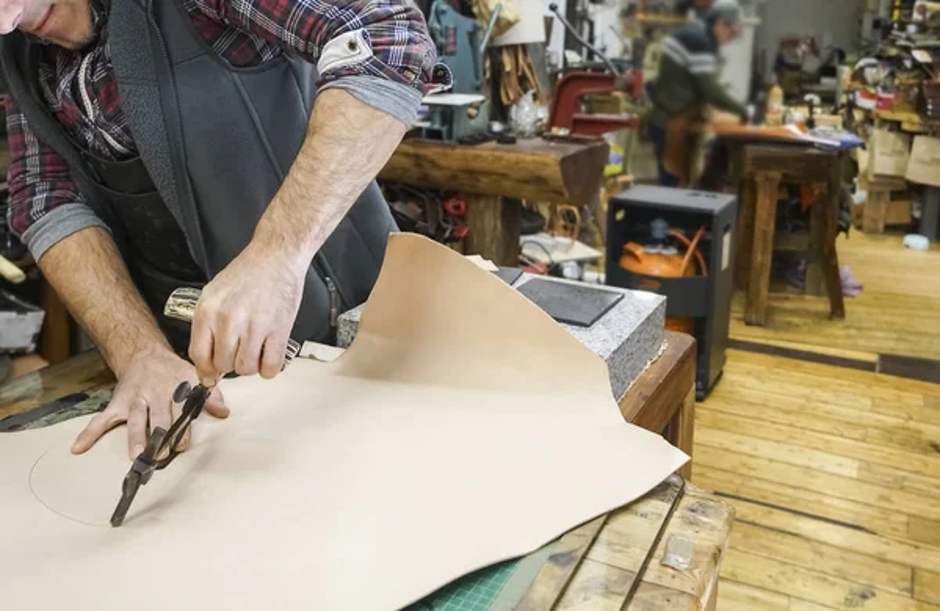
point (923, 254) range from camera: 14.5ft
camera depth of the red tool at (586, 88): 11.6ft
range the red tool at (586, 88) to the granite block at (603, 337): 6.8ft
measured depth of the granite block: 5.0ft
